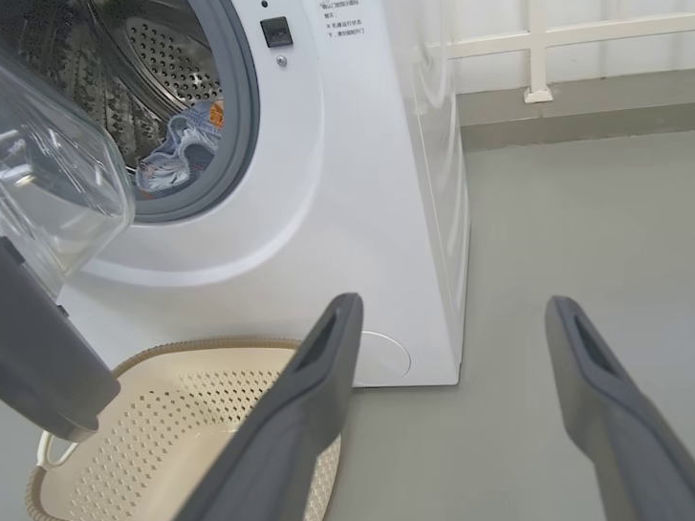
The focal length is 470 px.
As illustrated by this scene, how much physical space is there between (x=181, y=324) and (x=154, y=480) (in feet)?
0.62

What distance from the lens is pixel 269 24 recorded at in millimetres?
365

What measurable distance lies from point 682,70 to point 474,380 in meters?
1.00

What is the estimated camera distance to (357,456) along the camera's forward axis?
54.2 cm

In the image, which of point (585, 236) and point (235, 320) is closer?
point (235, 320)

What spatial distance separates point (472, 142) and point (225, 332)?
0.71 m

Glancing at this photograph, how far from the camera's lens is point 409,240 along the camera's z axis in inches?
17.23

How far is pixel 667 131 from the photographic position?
0.90 m

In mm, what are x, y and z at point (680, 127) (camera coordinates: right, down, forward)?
(729, -292, 889)

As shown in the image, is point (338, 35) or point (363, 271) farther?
point (363, 271)

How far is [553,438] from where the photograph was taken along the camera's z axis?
48.0 centimetres

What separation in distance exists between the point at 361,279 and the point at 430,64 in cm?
24.1

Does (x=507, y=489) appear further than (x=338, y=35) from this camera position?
Yes

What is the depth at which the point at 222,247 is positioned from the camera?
1.720ft

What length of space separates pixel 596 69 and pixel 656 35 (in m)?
0.15

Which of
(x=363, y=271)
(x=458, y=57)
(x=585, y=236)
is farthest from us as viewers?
(x=458, y=57)

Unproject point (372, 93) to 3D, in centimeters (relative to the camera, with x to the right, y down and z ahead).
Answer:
(1.9, -13.1, 36.1)

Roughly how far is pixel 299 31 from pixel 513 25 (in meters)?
0.83

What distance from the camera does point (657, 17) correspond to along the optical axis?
2.896ft

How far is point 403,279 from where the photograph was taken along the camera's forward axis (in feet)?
1.54

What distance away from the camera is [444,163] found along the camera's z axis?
540 millimetres

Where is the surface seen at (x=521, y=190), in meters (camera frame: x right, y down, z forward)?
(0.344, -0.137, 0.873)

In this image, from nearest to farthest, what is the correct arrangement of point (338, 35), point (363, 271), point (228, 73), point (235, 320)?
point (338, 35) < point (228, 73) < point (363, 271) < point (235, 320)
